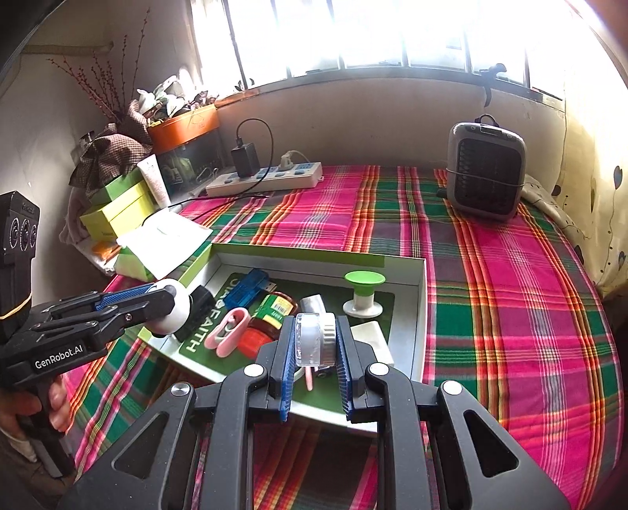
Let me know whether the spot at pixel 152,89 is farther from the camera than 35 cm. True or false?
True

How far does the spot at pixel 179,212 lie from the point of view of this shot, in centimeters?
49.2 cm

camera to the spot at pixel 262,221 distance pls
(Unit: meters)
0.362 m

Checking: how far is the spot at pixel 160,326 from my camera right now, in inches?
5.8 in

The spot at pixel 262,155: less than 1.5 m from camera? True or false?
True

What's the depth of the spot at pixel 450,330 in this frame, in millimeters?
181 mm

